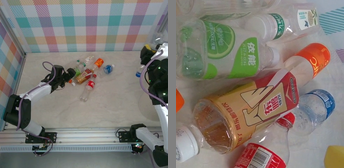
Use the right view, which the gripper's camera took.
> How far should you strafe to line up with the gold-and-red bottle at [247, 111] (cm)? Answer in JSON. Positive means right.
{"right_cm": 1.1}
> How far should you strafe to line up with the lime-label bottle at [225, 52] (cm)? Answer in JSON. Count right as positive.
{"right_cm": -1.1}
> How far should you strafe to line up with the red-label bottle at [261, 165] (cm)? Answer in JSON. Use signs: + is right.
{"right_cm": 3.0}
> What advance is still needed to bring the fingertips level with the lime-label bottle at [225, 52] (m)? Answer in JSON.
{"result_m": 0.102}
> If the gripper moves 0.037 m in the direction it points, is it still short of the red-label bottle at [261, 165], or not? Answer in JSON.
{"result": true}
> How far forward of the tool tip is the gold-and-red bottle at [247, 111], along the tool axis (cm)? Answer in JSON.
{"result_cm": 8.4}
